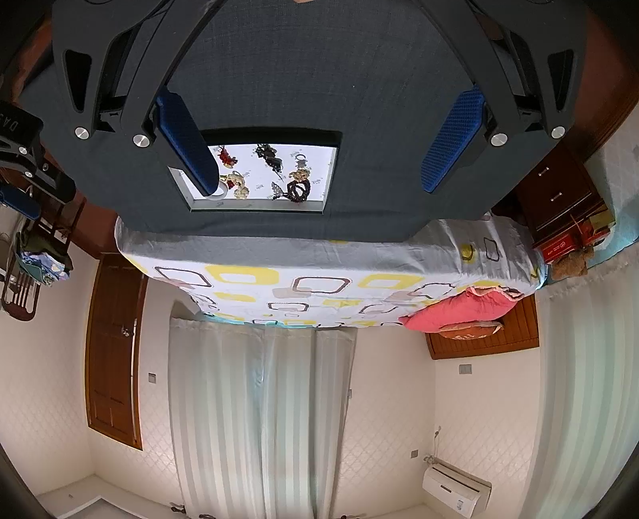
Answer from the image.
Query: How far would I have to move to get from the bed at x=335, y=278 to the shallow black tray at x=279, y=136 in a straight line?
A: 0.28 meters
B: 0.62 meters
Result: B
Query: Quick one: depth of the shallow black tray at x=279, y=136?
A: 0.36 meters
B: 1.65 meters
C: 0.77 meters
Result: A
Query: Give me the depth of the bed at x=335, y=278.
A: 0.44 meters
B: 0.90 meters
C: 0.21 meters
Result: B
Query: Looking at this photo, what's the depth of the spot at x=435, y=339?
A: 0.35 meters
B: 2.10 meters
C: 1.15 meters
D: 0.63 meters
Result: B
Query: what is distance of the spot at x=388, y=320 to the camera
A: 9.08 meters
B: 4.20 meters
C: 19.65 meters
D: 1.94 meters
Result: D
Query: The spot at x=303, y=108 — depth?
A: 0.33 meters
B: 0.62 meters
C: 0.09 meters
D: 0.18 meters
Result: A
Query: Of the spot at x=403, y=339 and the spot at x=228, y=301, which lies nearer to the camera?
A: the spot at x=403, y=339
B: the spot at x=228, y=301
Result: B
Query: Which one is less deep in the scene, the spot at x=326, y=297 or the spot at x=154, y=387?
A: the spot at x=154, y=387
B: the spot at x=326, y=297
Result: B
